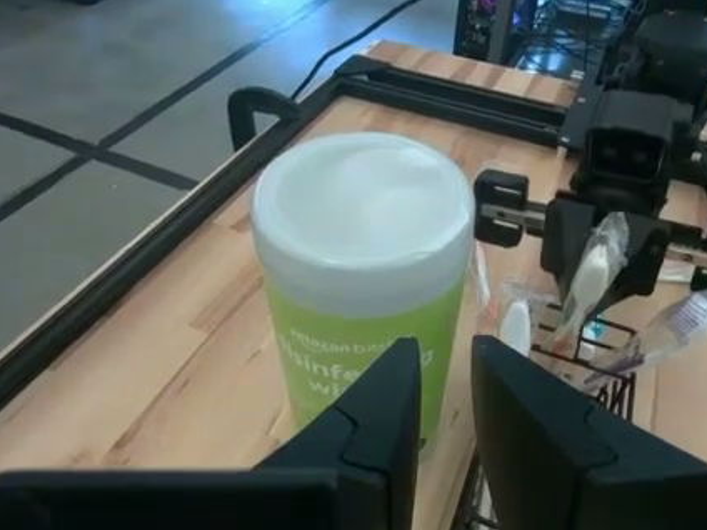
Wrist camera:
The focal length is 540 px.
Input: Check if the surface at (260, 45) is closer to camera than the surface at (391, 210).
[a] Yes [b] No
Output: b
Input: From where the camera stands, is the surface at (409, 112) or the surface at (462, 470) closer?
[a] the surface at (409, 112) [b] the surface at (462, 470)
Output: b
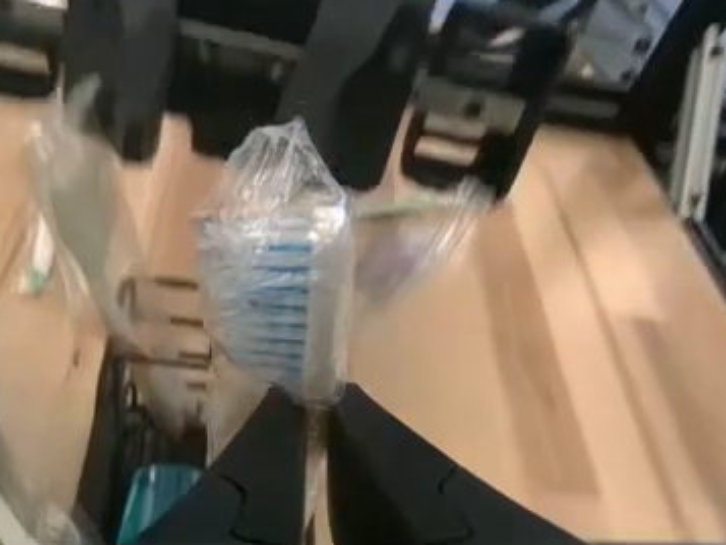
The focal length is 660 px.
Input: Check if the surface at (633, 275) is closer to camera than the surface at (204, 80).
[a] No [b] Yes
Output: a
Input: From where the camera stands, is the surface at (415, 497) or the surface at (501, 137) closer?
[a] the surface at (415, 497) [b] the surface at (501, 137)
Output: a
